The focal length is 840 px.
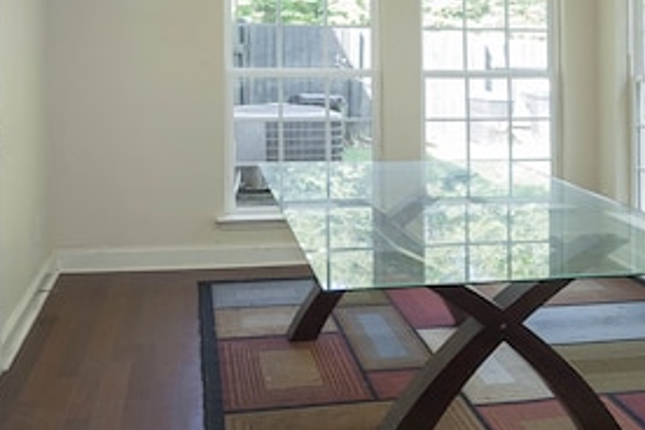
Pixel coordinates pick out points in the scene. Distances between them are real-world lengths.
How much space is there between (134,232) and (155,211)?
6.5 inches

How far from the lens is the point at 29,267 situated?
423 centimetres

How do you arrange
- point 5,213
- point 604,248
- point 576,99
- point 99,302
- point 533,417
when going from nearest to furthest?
point 604,248 < point 533,417 < point 5,213 < point 99,302 < point 576,99

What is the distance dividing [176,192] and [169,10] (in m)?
1.04

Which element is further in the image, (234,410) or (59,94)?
(59,94)

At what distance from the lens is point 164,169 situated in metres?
4.86

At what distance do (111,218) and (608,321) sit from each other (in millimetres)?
2735

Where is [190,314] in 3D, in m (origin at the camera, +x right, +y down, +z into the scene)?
(-0.63, 0.47, 4.19)

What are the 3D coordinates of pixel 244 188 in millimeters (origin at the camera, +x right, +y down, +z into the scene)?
(-462, -170, 5051)

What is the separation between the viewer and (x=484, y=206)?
3.13m

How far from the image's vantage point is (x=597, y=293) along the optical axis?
4503 mm

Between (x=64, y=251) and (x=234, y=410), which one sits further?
(x=64, y=251)

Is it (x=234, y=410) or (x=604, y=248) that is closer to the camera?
(x=604, y=248)

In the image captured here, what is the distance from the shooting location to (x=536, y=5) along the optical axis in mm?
5174

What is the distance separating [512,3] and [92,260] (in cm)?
296

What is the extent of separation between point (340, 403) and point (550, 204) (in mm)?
1078

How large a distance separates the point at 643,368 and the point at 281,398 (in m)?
1.49

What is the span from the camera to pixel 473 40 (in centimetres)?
512

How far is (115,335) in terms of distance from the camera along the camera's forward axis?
154 inches

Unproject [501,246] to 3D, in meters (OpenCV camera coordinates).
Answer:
(0.52, 0.09, 2.45)

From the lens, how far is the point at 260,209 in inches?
199

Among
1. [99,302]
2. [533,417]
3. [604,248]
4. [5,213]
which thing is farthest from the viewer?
[99,302]

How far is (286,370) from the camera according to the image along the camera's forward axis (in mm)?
3507
